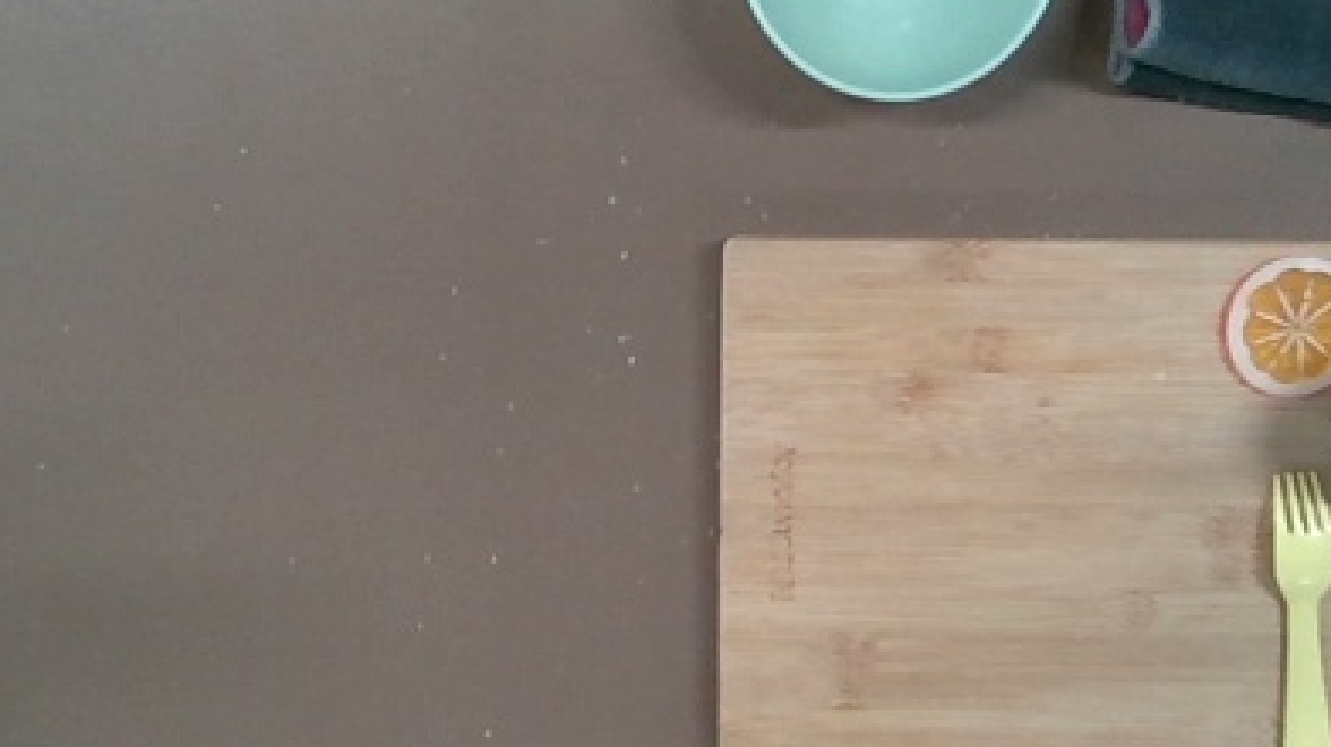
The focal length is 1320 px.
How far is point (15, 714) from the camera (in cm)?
60.4
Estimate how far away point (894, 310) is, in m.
0.54
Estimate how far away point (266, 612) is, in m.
0.59
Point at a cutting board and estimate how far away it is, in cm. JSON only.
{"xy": [996, 449], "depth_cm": 54.8}
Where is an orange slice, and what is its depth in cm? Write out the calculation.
Position in the image: (1298, 324)
Endpoints: (1295, 256), (1295, 395)
Size in pixels = 395 - 256 = 139 px
Actual size: about 5.7 cm
Distance = focal length * actual size / size in pixels = 1320 * 5.7 / 139 = 54.1 cm
